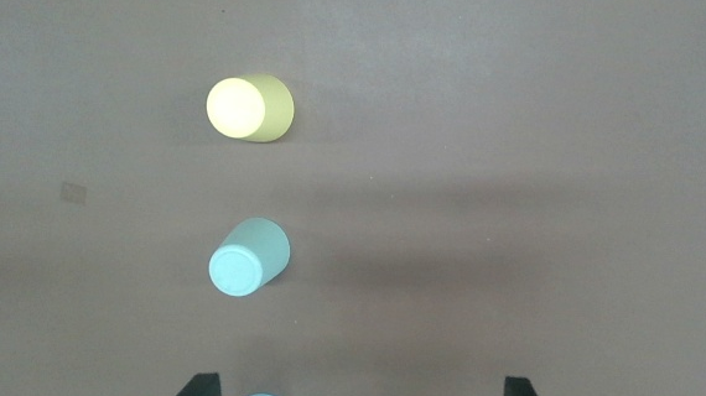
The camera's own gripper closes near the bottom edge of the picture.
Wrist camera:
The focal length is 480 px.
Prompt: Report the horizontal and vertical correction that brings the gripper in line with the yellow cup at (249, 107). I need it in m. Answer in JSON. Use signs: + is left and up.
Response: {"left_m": 0.129, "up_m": 0.127}

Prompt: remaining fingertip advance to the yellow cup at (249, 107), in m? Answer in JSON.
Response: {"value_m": 0.310}

